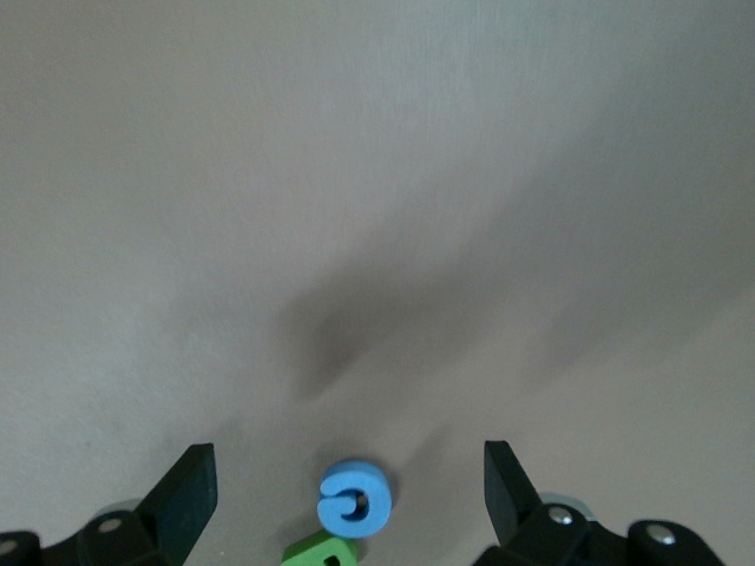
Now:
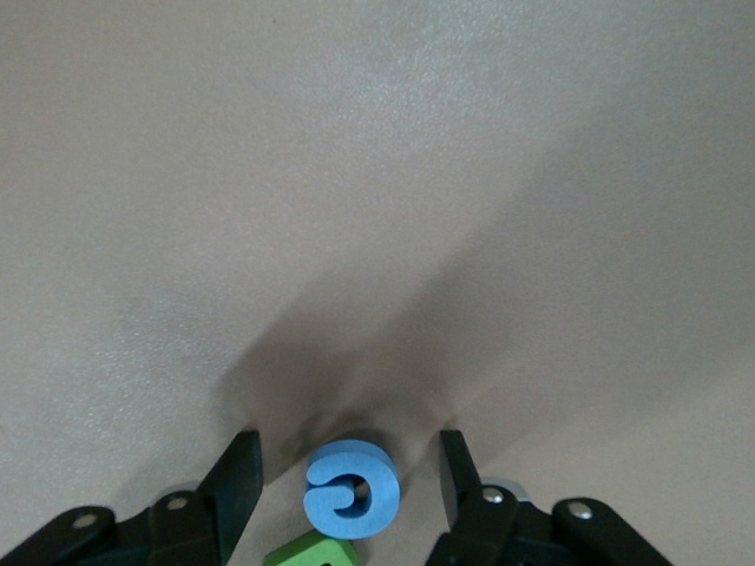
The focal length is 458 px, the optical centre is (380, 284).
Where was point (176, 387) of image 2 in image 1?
[221, 418]
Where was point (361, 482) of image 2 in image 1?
[361, 495]
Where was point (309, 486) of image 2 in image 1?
[322, 496]
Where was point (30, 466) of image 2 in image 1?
[107, 473]
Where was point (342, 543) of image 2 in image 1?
[346, 540]
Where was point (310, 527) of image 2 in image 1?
[321, 528]
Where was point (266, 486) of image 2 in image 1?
[287, 495]
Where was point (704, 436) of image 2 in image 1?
[630, 467]
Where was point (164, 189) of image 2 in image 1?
[218, 269]
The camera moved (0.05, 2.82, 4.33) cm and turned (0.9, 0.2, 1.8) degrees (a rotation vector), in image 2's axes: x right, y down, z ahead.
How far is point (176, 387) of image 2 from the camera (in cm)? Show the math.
In image 1: (221, 418)
Lens distortion: small
With the camera's turn undone = (221, 418) rotated by (-0.9, -0.2, -1.8) degrees = (223, 431)
Parallax in x = 223 - 176 = 47 px
Pixels from centre = 223 - 380 = -157 px
Depth = (focal length * move right - pixels from centre * move ahead) / parallax = (458 * 0.05 - (-157) * 4.33) / 47 = (22.9 - (-679.81)) / 47 = 702.71 / 47 = 15.0 cm
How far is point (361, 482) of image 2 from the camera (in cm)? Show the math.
In image 1: (361, 495)
Lens distortion: small
With the camera's turn undone = (361, 495) rotated by (-0.9, -0.2, -1.8) degrees = (366, 504)
Parallax in y = 504 - 482 = 22 px
Pixels from centre = 504 - 284 = 220 px
Depth = (focal length * move down - pixels from centre * move ahead) / parallax = (458 * 2.82 - 220 * 4.33) / 22 = (1291.56 - 952.6) / 22 = 338.96 / 22 = 15.4 cm
